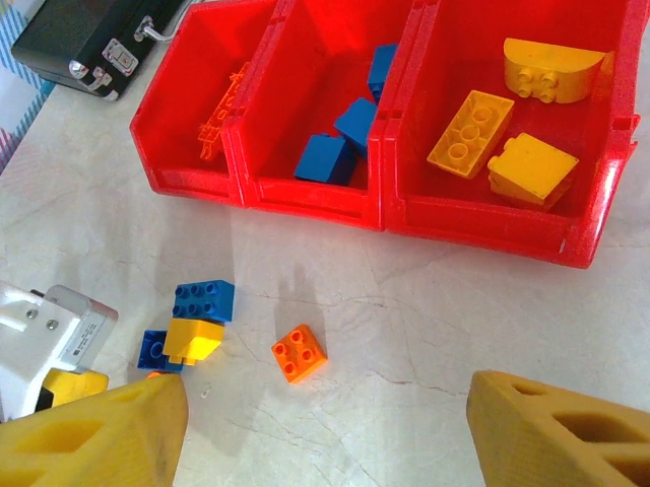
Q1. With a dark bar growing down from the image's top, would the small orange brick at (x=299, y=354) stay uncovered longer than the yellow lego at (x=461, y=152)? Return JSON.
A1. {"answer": "yes"}

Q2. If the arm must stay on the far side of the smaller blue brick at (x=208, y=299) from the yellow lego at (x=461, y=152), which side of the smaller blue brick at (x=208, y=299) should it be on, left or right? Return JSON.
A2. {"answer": "left"}

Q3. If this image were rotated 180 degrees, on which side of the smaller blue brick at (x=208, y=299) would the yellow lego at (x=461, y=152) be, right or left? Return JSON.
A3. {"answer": "left"}

